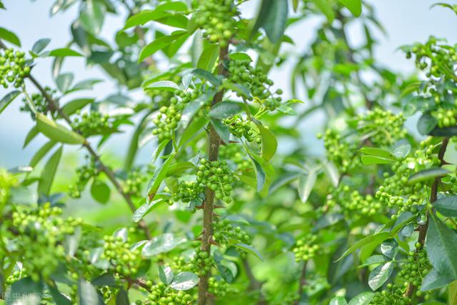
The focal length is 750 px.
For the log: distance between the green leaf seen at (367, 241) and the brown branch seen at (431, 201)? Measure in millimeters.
56 millimeters

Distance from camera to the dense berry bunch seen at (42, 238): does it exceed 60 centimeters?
nope

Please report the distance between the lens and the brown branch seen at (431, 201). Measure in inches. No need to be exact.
21 inches

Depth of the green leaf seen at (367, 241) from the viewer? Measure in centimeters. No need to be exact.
55 centimeters

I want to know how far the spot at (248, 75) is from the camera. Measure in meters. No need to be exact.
0.51 meters

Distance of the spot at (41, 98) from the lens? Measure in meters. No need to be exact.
0.64 meters

